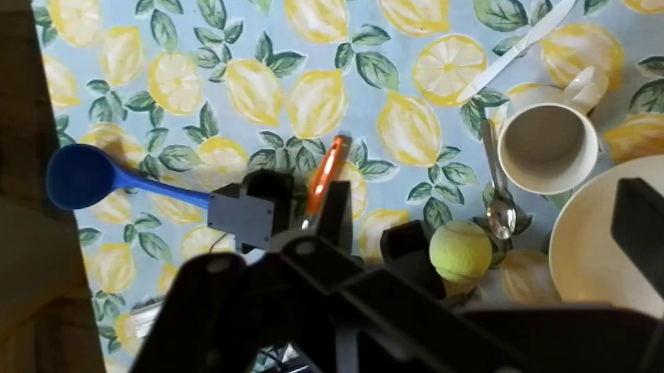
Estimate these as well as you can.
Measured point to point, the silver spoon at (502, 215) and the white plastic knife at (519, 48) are 18 centimetres apart.
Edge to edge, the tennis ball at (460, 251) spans 6 centimetres.
